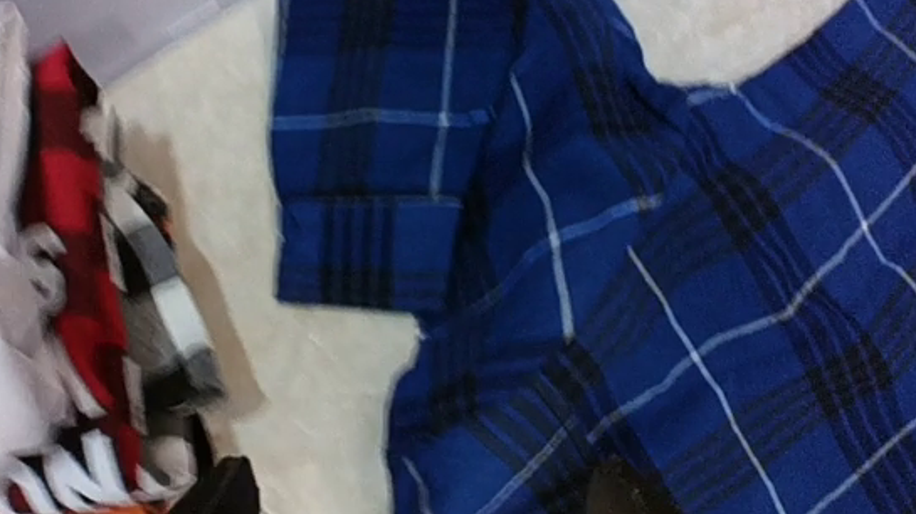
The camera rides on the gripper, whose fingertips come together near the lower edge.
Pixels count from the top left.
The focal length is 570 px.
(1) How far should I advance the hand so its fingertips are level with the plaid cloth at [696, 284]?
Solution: Estimated 127 mm.
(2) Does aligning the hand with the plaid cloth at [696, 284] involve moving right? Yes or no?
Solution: yes
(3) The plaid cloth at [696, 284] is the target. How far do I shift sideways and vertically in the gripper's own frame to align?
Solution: It's 118 mm to the right and 43 mm down in the gripper's frame.
